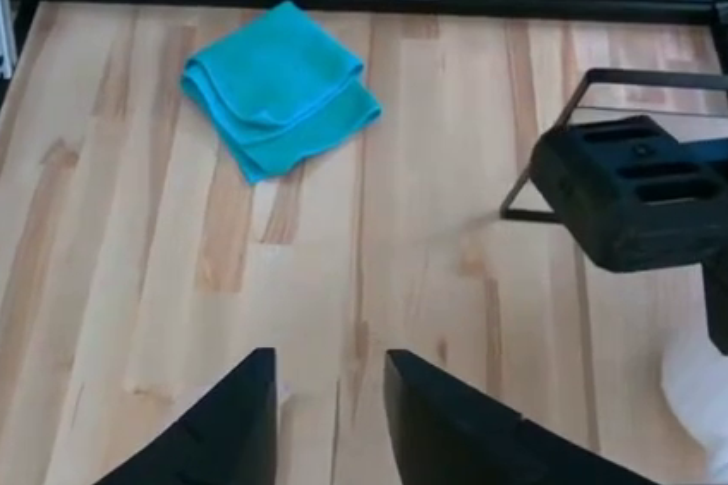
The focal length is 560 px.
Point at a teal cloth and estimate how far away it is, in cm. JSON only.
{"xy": [272, 83], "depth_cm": 55.3}
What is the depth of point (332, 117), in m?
0.54
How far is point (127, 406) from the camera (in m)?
0.45
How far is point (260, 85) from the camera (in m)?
0.55
